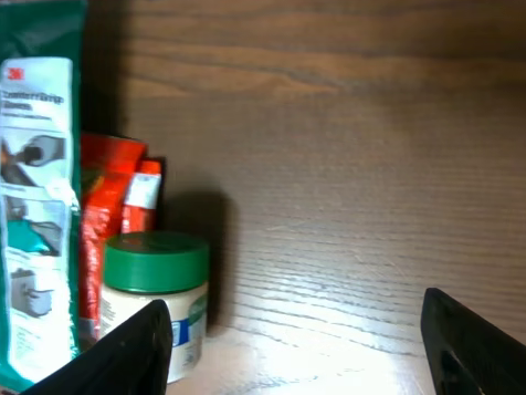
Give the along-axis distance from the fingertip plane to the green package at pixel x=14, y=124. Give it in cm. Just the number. 16.6
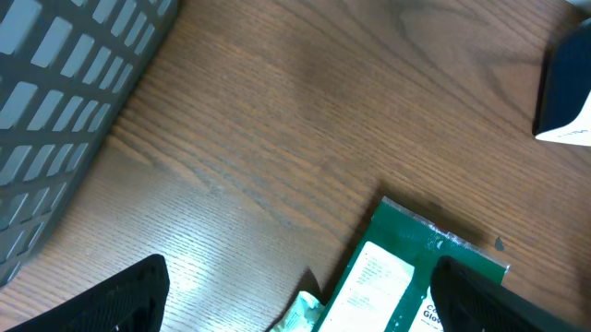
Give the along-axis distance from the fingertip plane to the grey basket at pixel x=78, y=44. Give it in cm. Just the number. 10.9
